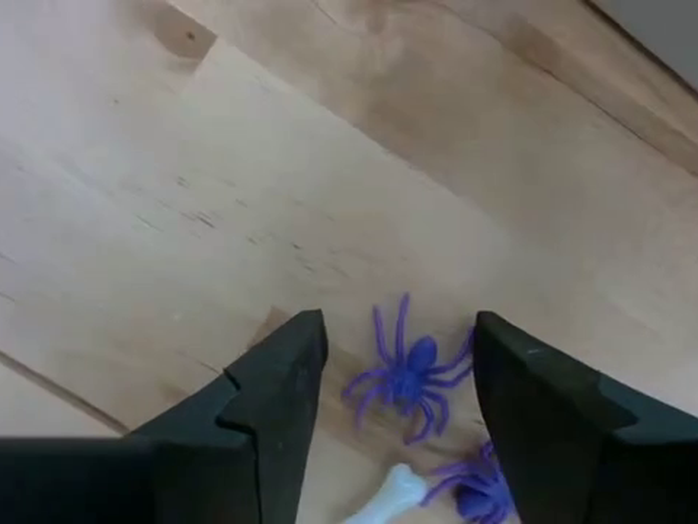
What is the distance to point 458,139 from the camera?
108 mm

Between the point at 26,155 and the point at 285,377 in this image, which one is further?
the point at 26,155

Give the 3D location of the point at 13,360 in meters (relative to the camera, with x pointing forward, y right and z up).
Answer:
(0.104, -0.074, -0.022)

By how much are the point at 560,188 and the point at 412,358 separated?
2.09 inches

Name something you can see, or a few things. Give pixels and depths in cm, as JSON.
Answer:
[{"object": "purple spider", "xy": [406, 373], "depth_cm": 10.9}, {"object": "white bone", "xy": [386, 499], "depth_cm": 10.9}]

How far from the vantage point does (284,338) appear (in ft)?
0.29

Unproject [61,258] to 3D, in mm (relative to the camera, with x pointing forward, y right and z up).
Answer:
(104, -63, 1)

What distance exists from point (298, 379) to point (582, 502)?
4.6cm

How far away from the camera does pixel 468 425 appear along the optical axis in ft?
0.36

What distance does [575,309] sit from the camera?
0.365 ft

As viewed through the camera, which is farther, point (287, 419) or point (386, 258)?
point (386, 258)

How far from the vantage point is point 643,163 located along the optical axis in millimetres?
111

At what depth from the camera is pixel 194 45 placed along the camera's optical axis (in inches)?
4.08

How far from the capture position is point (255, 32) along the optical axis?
10.4 cm

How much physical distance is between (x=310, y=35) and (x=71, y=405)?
9.8 centimetres

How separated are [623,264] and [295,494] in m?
0.09

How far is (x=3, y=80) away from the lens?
0.334ft
